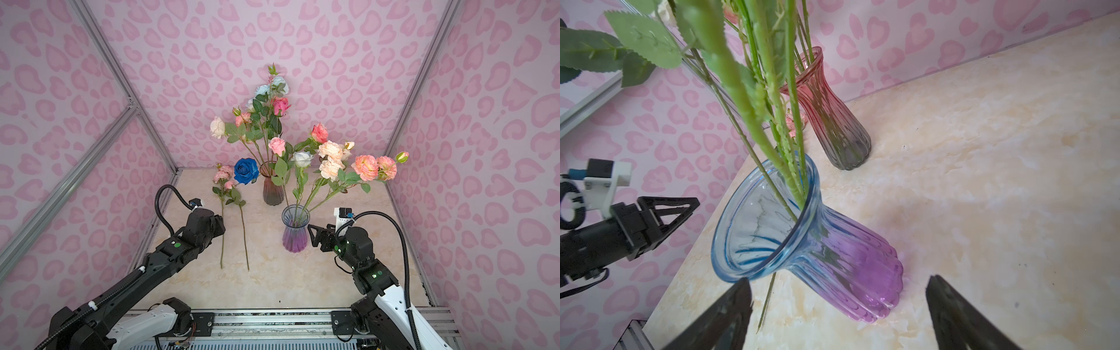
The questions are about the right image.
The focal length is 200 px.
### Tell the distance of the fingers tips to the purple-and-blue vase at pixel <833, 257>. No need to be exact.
~8 centimeters

